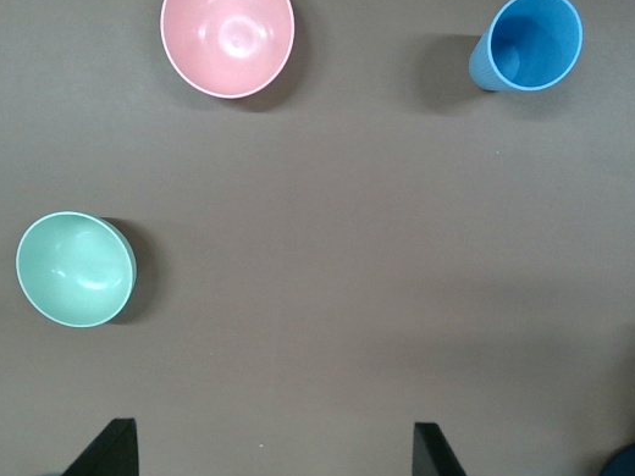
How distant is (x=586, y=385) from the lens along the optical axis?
0.588 meters

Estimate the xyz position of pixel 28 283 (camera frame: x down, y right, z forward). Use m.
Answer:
(0.053, -0.333, 0.535)

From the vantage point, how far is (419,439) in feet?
0.448

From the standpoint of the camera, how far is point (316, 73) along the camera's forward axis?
1.761 ft

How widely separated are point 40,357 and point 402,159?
1.727 feet

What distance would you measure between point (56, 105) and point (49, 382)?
0.356 metres

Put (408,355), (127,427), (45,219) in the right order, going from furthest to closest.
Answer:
(408,355)
(45,219)
(127,427)

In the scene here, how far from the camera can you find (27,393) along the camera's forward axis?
61.5 cm

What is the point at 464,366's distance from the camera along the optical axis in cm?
58.9

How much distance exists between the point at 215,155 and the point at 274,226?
0.351 feet

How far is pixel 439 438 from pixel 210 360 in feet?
1.664

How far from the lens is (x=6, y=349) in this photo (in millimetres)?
605

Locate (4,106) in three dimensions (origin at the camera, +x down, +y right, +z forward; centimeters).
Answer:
(-15.4, -36.8, 55.3)

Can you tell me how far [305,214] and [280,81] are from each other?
153 millimetres

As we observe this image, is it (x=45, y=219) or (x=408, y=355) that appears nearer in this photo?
(x=45, y=219)

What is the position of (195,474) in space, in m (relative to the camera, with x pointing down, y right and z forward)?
(0.324, -0.167, 0.627)

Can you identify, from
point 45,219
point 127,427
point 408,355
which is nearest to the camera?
point 127,427

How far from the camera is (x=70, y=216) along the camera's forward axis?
526 millimetres

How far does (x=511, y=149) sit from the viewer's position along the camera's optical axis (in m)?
0.544

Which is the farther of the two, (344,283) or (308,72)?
(344,283)

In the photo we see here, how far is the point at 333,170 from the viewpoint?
0.554 m

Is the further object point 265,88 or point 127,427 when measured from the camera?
point 265,88

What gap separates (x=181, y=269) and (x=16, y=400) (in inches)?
11.89
